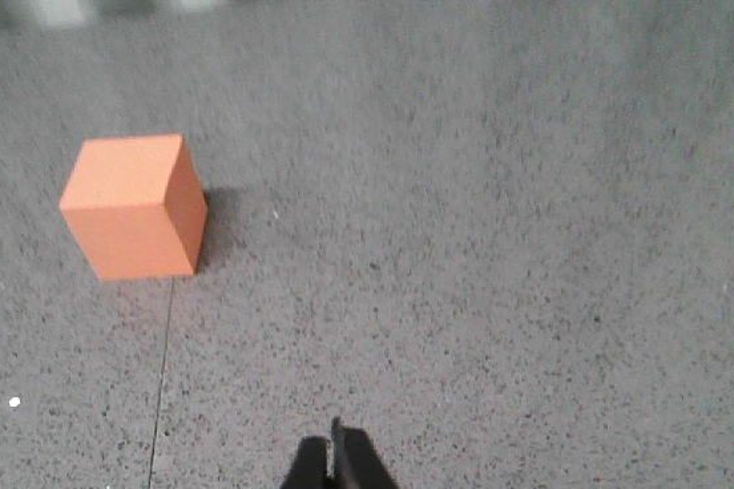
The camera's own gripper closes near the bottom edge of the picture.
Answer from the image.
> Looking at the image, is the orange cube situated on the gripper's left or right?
left
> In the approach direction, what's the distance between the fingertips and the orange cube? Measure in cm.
25.8
